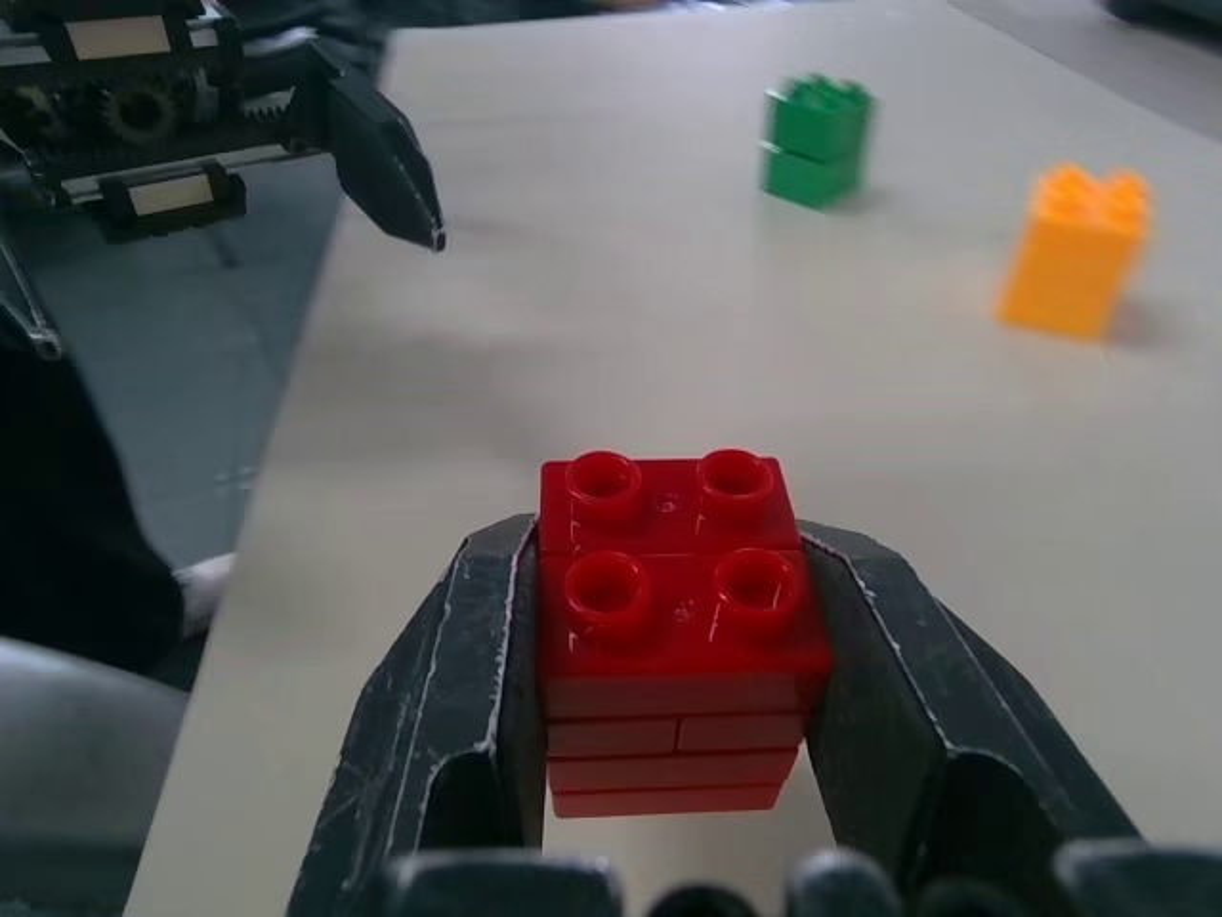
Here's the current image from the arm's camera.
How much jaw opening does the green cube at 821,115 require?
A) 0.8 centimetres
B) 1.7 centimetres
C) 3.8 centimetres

C

